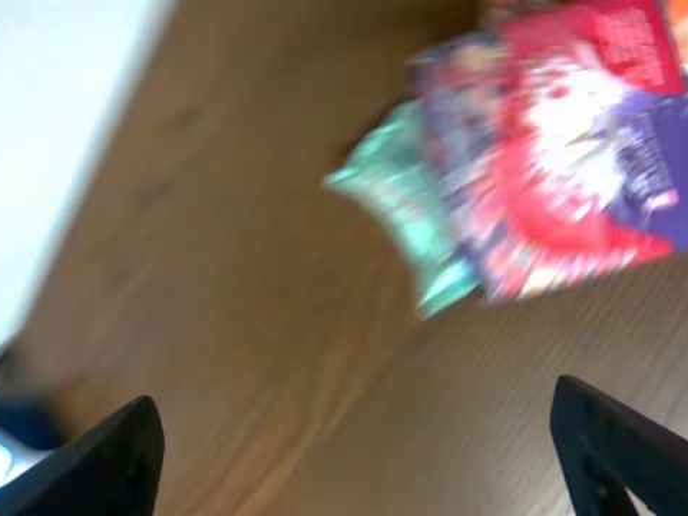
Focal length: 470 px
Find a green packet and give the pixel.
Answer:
x=412, y=215
